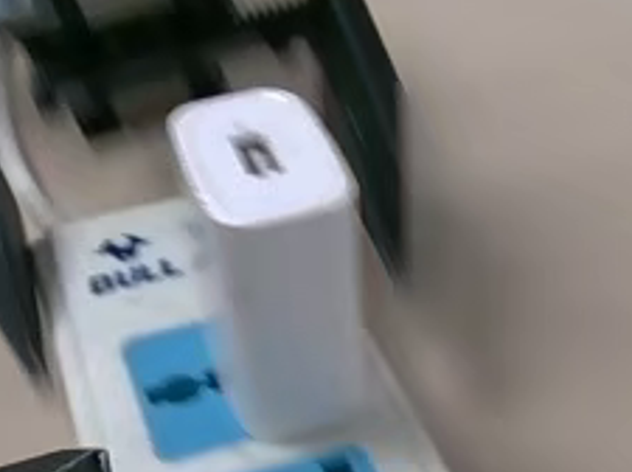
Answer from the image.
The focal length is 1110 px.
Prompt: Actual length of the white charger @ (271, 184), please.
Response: close to 0.058 m

